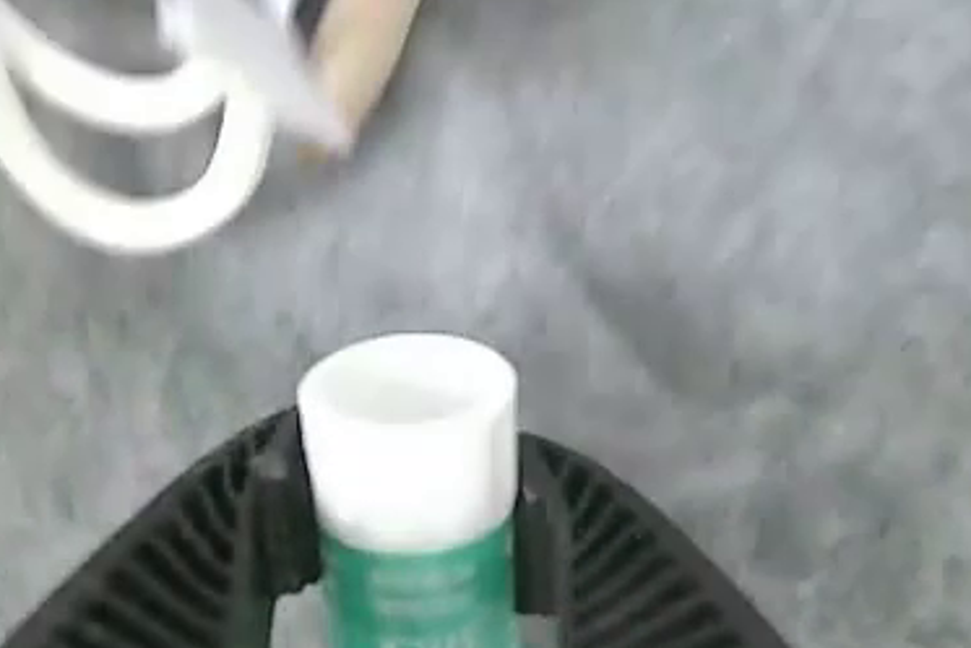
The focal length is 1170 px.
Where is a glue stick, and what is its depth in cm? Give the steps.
Position in the image: (415, 644)
Edge pixels: (329, 616), (514, 611)
Size in the image = sqrt((514 - 329)^2 + (616 - 611)^2) = 185 px
Actual size ≈ 1.9 cm
Distance from the camera = focal length * actual size / size in the image = 1170 * 1.9 / 185 = 12.0 cm
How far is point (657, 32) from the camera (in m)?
0.16
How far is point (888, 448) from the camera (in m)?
0.16
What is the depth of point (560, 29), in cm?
15.8
